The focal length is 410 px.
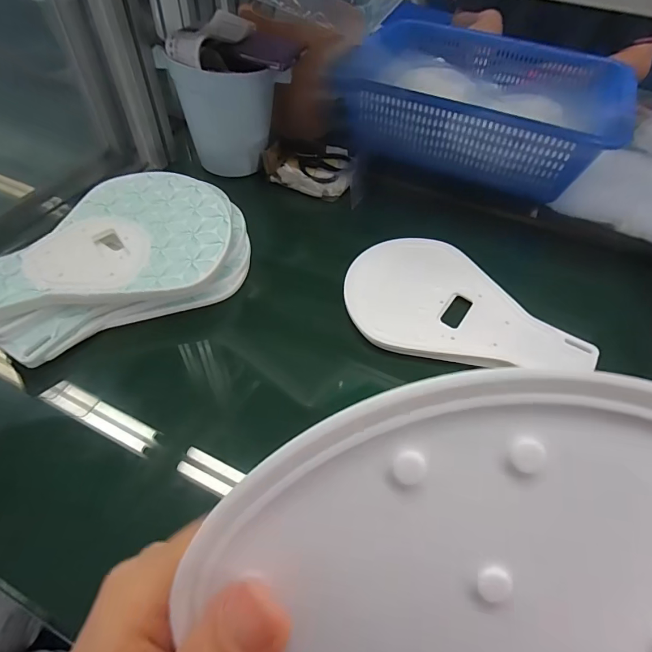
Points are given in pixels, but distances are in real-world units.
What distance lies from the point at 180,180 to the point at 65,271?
0.174 m

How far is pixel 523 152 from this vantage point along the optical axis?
21.23 inches

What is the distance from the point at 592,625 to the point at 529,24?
114.7 cm

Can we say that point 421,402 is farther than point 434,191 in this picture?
No

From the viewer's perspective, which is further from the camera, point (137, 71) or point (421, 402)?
point (137, 71)

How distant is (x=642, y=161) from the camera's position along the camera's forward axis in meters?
0.642

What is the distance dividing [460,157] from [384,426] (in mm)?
589

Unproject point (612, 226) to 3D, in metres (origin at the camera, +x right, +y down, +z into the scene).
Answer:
(0.388, -0.136, 0.553)

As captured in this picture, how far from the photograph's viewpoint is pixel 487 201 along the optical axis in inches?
24.12

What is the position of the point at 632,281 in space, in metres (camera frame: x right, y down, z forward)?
(0.413, -0.061, 0.549)

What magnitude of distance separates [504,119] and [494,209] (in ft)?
0.429

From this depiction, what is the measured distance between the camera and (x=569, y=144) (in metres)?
0.502

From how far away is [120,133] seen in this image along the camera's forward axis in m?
0.594

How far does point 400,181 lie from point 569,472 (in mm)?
608

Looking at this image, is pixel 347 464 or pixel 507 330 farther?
pixel 507 330

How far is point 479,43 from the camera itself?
71.1cm

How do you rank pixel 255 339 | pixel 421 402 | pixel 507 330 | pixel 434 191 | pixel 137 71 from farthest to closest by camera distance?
pixel 255 339, pixel 434 191, pixel 137 71, pixel 507 330, pixel 421 402

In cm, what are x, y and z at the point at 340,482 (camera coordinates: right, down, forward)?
(0.3, 3.6, 9.3)

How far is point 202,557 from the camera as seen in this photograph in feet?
0.315

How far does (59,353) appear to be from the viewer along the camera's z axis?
39.1 centimetres

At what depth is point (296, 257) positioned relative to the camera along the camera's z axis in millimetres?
885

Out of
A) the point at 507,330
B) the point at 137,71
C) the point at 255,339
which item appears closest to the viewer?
the point at 507,330

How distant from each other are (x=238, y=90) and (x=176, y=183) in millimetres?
139
